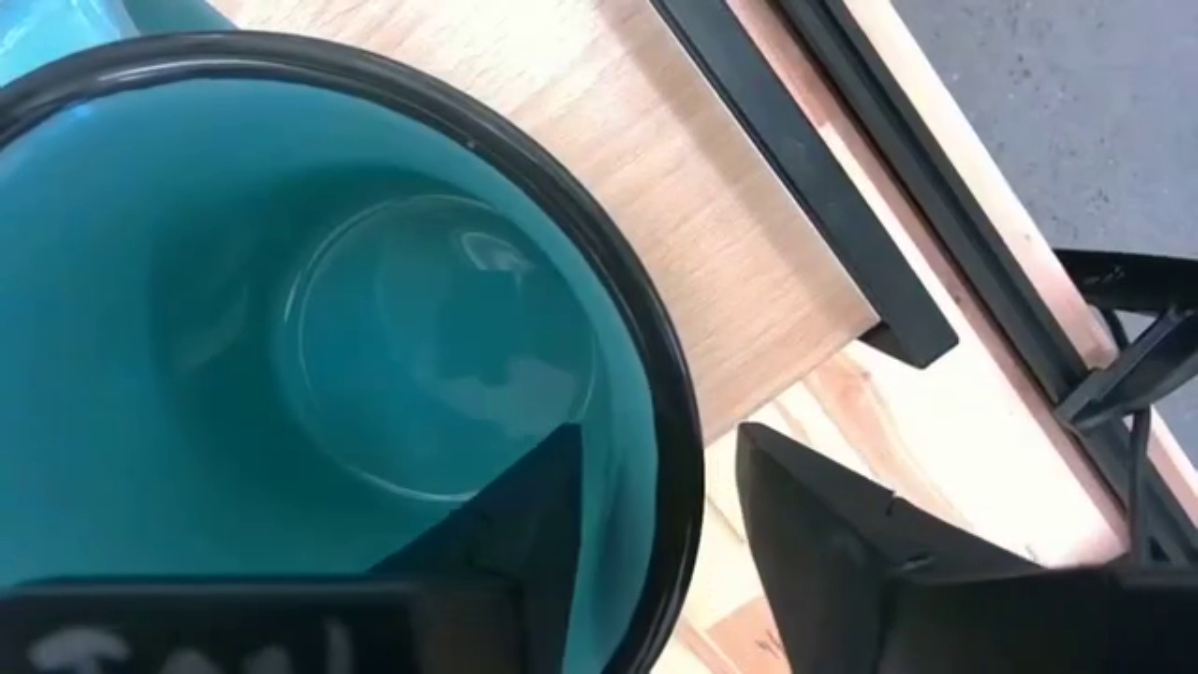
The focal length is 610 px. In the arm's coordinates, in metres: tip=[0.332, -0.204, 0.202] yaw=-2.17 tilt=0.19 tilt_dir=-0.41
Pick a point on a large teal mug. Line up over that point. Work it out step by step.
Large teal mug: pixel (326, 291)
Going straight down, the gripper lands at: (659, 444)
Gap right in the image: about -0.089 m
Gap up in the image: about 0.022 m
Image right, in the arm's axes = (cos(yaw), sin(yaw)) = (cos(-2.17), sin(-2.17)) = (-0.564, -0.826)
Image up, in the arm's axes = (-sin(yaw), cos(yaw)) = (0.826, -0.564)
Move = gap right * image right + gap up * image up = -0.089 * (-0.564, -0.826) + 0.022 * (0.826, -0.564) = (0.068, 0.061) m
Target = tip + move = (0.332, -0.204) + (0.068, 0.061) = (0.400, -0.143) m
Length of the move = sqrt(0.068^2 + 0.061^2) = 0.091 m
Lined up before the move (within 0.02 m)? 0.091 >= 0.02, so no
